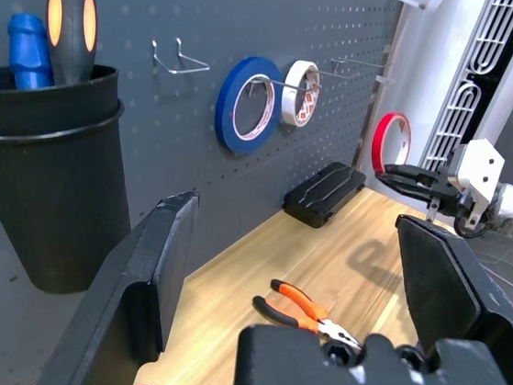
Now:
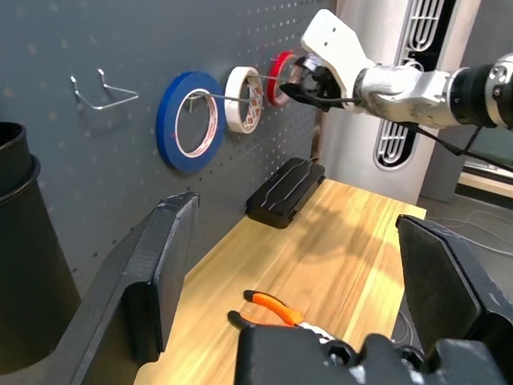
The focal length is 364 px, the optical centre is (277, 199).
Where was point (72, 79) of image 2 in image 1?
[154, 43]
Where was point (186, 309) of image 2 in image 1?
[213, 286]
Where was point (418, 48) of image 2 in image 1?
[478, 70]
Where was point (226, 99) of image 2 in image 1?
[286, 87]
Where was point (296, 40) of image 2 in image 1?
[358, 45]
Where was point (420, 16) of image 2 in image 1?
[486, 39]
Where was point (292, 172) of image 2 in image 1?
[333, 175]
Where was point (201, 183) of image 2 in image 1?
[247, 168]
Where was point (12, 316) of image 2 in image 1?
[78, 239]
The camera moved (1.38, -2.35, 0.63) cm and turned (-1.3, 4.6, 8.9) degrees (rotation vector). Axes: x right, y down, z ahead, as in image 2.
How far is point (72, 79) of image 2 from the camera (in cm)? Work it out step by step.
Same point in image 1: (154, 43)
Lens distortion: small
Corrected for the turn = (154, 43) rotated by (1.3, -4.6, -8.9) degrees = (94, 52)
Shift in y = 52 - 79 = -27 px
Pixels from centre = 52 - 199 = -147 px
Depth = (focal length * move down - pixels from centre * move ahead) / shift = (364 * (-2.35) - (-147) * 0.63) / (-27) = (-855.4 - (-92.61)) / (-27) = -762.79 / (-27) = 28.3 cm
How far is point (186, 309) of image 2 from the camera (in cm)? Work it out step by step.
Same point in image 1: (213, 286)
Lens distortion: small
Corrected for the turn = (213, 286) rotated by (1.3, -4.6, -8.9) degrees = (197, 290)
Shift in y = 290 - 309 = -19 px
Pixels from centre = 290 - 199 = 91 px
Depth = (focal length * move down - pixels from centre * move ahead) / shift = (364 * (-2.35) - 91 * 0.63) / (-19) = (-855.4 - 57.33) / (-19) = -912.73 / (-19) = 48.0 cm
